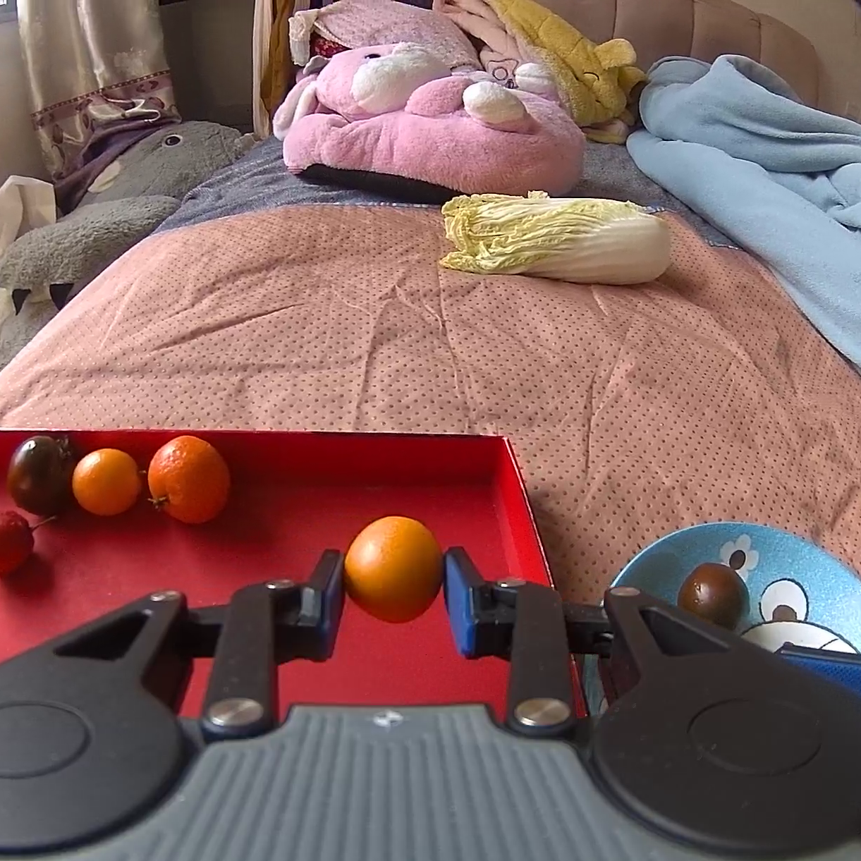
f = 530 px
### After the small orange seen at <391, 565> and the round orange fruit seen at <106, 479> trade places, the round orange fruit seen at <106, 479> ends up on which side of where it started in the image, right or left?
right

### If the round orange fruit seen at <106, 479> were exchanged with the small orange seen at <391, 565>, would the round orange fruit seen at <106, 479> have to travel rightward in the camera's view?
yes

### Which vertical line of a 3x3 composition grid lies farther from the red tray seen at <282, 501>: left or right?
right

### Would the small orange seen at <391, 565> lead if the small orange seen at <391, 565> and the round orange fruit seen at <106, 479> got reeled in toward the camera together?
yes

